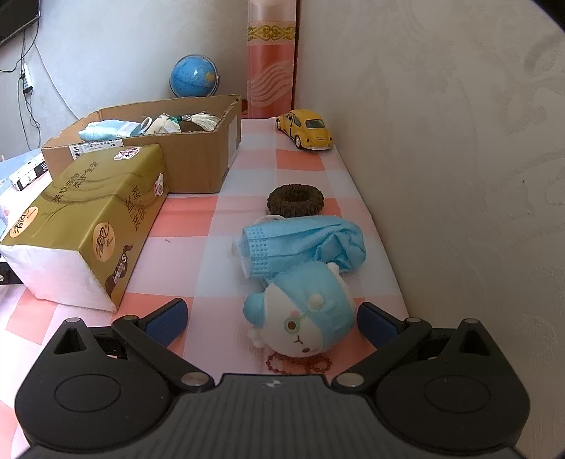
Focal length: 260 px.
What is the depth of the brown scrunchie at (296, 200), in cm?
21.8
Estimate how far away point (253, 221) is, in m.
0.215
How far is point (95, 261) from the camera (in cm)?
12.3
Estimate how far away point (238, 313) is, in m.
0.152
